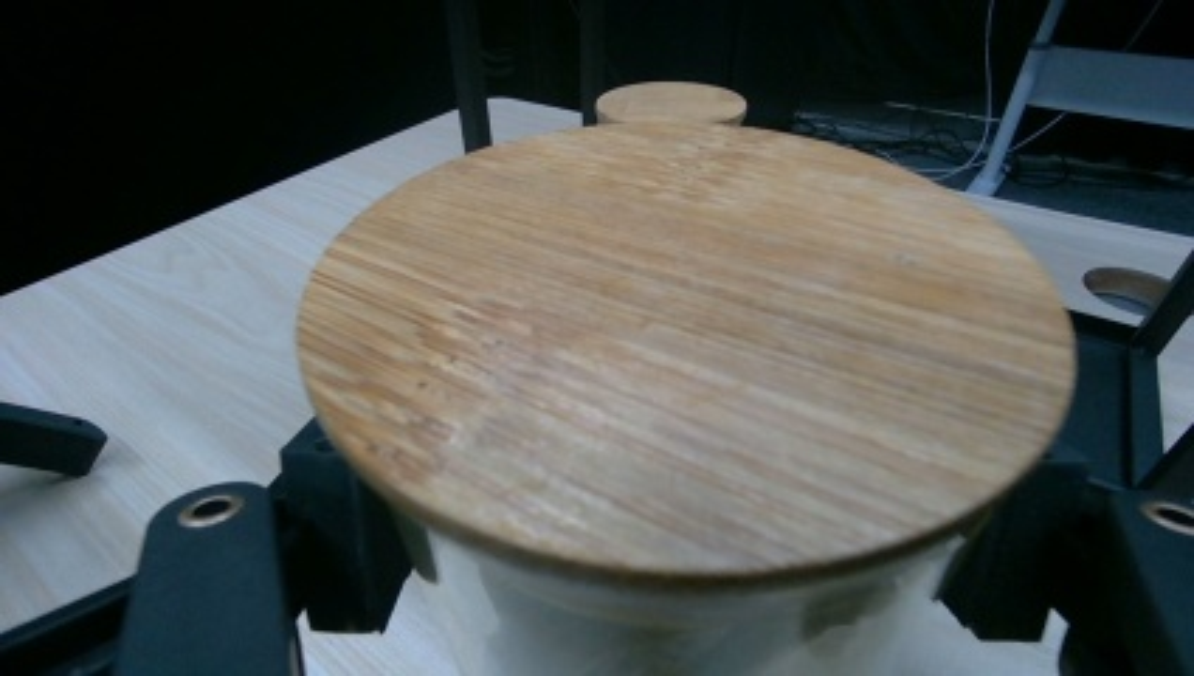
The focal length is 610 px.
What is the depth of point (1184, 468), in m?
0.184
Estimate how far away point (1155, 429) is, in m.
0.228
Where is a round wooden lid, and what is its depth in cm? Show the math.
Location: (649, 102)
Edges: (595, 102), (744, 102)
Size in pixels = 744 − 595 = 149 px
Real size ≈ 6.5 cm
Distance from the camera = focal length × real size / size in pixels = 610 × 6.5 / 149 = 26.6 cm
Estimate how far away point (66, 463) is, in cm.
24.7
